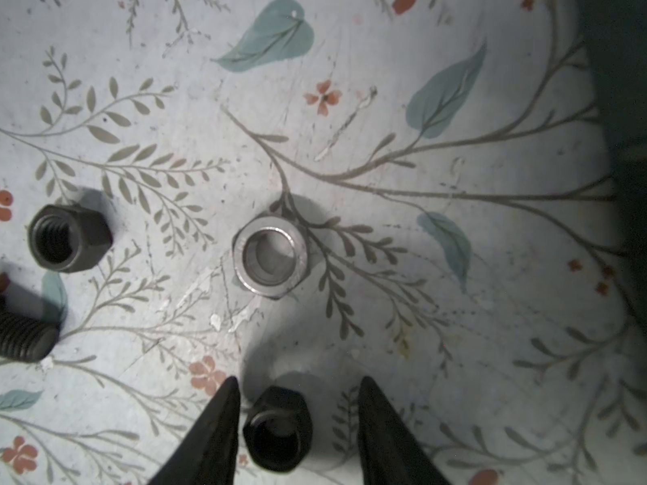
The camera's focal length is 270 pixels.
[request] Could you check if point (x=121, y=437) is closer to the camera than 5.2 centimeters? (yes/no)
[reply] no
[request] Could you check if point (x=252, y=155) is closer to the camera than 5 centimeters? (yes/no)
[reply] no
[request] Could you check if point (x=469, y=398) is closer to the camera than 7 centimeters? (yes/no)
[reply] no
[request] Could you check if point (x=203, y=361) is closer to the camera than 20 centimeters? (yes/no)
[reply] yes
